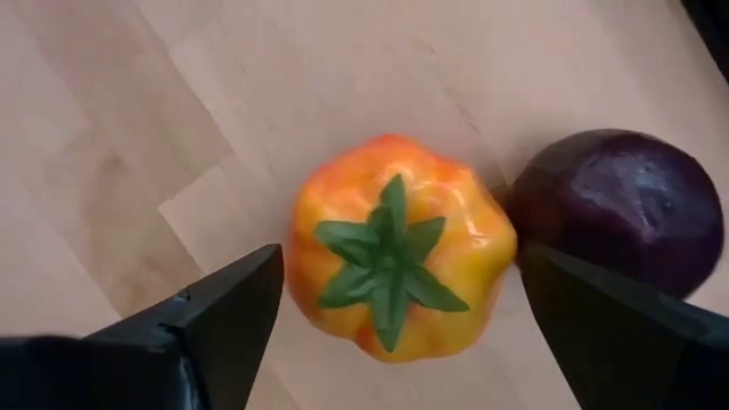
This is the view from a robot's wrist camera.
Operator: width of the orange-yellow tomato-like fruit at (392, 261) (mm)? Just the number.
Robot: 69
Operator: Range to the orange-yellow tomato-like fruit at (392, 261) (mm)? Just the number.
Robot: 110
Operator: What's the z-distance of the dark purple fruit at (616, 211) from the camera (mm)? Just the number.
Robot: 114
